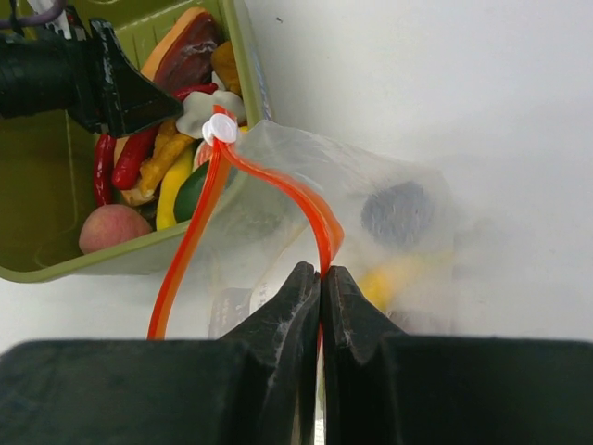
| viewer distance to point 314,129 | 47.8 centimeters |
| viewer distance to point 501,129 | 41.7 centimeters |
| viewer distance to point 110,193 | 48.8 centimeters |
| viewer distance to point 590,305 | 36.0 centimeters |
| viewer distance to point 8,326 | 54.4 centimeters |
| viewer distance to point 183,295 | 47.8 centimeters |
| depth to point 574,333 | 35.9 centimeters |
